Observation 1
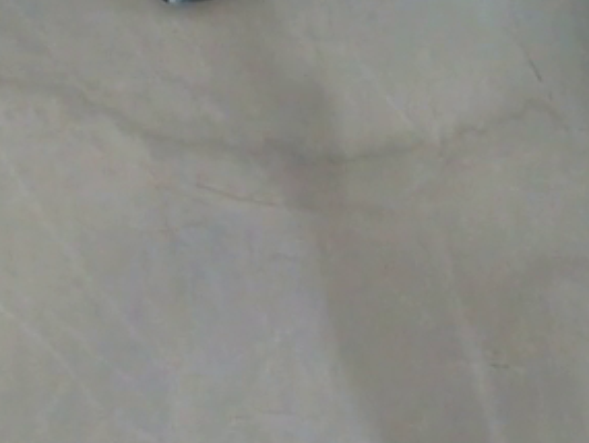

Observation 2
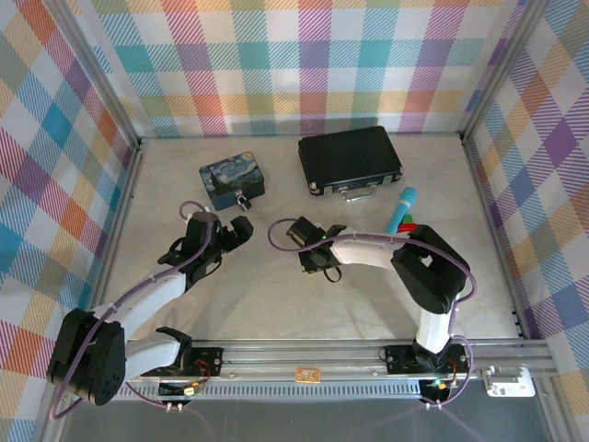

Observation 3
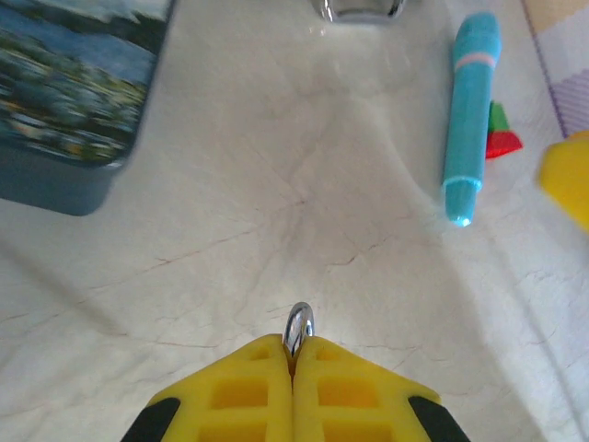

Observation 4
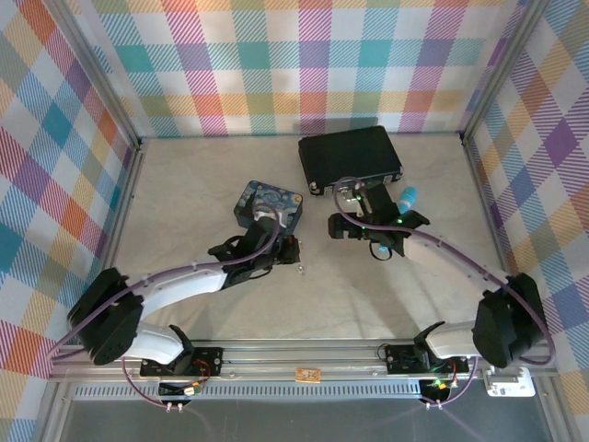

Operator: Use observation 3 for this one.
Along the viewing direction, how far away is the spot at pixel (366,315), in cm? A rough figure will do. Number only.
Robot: 25
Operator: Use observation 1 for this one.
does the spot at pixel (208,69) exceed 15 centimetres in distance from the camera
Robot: Yep.
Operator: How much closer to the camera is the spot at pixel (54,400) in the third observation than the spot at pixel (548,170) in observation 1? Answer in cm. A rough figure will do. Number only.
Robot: 15
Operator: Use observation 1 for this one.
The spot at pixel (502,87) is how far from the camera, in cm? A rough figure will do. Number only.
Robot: 30
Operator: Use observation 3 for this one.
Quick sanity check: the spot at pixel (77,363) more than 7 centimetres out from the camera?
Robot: Yep.
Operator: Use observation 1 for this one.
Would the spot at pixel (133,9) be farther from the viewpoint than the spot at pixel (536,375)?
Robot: Nope.
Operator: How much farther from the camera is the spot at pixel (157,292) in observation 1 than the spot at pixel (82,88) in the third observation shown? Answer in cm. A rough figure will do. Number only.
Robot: 9
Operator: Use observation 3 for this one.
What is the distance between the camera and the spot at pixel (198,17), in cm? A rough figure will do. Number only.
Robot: 23
